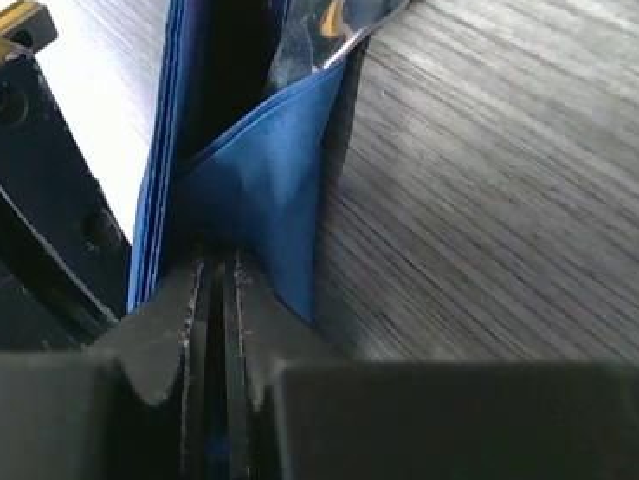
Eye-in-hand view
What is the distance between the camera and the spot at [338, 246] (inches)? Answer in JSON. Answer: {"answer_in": 5.5}
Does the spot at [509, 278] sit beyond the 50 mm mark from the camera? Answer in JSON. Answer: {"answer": true}
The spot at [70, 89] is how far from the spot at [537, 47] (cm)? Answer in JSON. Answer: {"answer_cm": 23.9}
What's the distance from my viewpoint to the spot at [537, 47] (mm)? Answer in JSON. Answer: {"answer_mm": 81}
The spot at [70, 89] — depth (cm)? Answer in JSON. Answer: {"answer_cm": 27.6}
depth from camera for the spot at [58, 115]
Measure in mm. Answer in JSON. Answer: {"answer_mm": 130}
